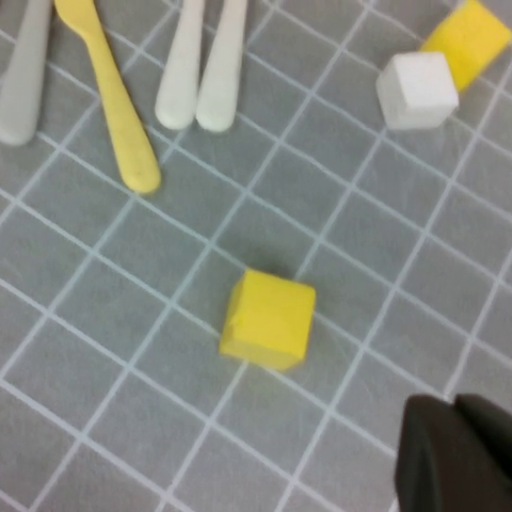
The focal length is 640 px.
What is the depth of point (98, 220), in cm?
34.7
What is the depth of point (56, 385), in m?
0.317
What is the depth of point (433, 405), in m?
0.109
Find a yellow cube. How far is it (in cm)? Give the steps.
Location: (270, 318)
Opposite edges: (228, 310), (309, 331)
Size in the image = √((309 − 228)² + (331 − 310)²) = 84 px
Real size ≈ 4.1 cm
Distance from the camera = focal length × real size / size in the image = 640 × 4.1 / 84 = 31.2 cm
